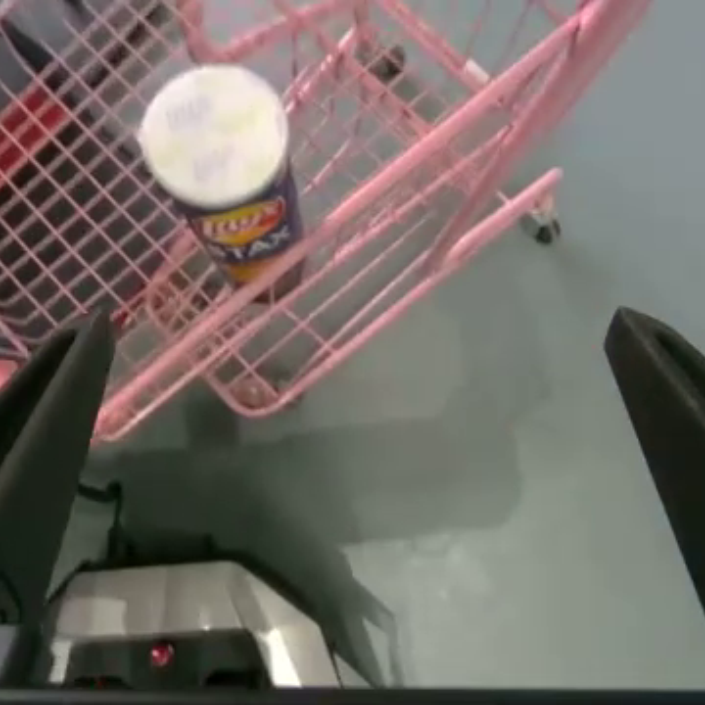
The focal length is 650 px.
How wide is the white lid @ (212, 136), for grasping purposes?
2.7 inches

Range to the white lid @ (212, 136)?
12.1 inches

